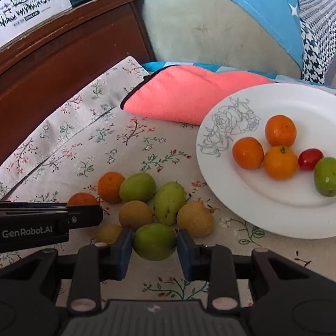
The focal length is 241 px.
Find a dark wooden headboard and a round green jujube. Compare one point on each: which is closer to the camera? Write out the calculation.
Dark wooden headboard: at (34, 89), depth ≈ 34.1 cm
Round green jujube: at (154, 241), depth ≈ 13.0 cm
Comparison: 13.0 < 34.1
Closer: round green jujube
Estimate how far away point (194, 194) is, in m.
0.219
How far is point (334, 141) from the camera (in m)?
0.198
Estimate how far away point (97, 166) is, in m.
0.289
